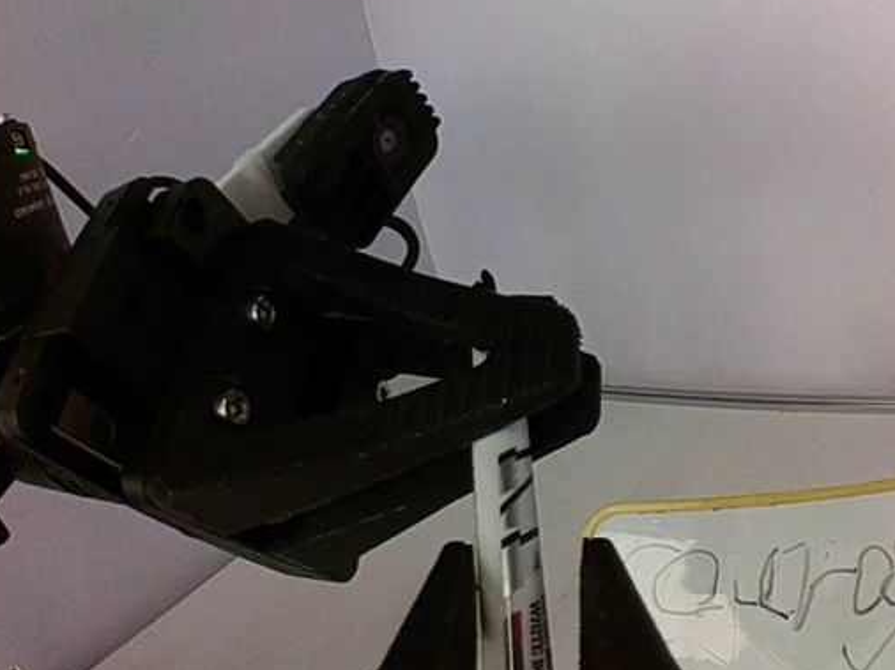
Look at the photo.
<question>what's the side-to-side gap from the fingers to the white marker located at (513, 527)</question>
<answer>About 5 mm to the left, I think.</answer>
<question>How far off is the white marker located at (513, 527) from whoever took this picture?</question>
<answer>The white marker located at (513, 527) sits about 90 mm away.</answer>
